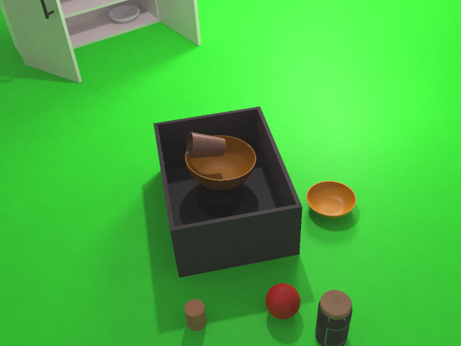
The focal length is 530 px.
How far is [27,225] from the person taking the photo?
1.430 meters

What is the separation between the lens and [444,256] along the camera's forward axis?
1.285 meters

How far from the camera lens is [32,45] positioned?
1943mm

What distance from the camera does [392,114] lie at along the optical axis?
1706 mm

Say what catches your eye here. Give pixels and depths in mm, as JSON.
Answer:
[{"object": "bowl", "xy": [224, 166], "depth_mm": 1479}, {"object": "jar", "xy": [333, 318], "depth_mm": 1043}]

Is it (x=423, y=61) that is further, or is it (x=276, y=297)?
(x=423, y=61)

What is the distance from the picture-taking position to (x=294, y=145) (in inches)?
63.68

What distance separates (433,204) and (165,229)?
713mm

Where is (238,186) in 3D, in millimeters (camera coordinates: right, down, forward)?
(20, 36, 1427)

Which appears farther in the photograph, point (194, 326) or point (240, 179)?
point (240, 179)

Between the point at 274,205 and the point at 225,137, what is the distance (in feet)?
0.761

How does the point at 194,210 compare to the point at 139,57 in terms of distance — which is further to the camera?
the point at 139,57

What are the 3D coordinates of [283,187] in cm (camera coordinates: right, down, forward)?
(13.1, 3.5, 131.2)

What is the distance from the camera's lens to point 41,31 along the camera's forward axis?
1865 millimetres

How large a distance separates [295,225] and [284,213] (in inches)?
2.15

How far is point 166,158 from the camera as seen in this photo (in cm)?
153.1

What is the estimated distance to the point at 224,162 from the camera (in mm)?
1484

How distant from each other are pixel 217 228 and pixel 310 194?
35.0 cm
